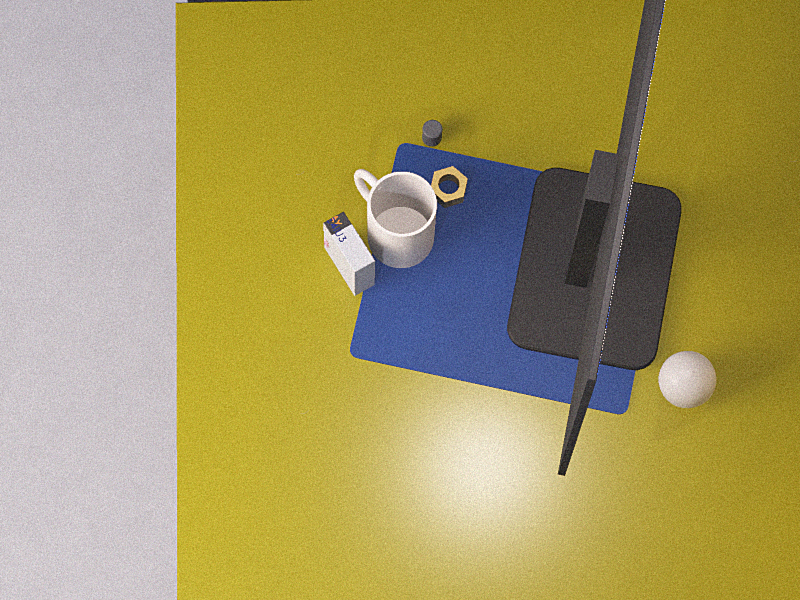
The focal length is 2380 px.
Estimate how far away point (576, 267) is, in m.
2.612
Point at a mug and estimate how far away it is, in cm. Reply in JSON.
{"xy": [399, 217], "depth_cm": 269.9}
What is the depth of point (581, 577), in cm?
257.8
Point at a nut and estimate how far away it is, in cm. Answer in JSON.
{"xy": [453, 177], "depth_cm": 270.5}
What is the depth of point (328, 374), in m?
2.646
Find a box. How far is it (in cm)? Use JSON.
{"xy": [349, 253], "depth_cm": 260.0}
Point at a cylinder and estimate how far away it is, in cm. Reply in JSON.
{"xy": [432, 133], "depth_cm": 270.7}
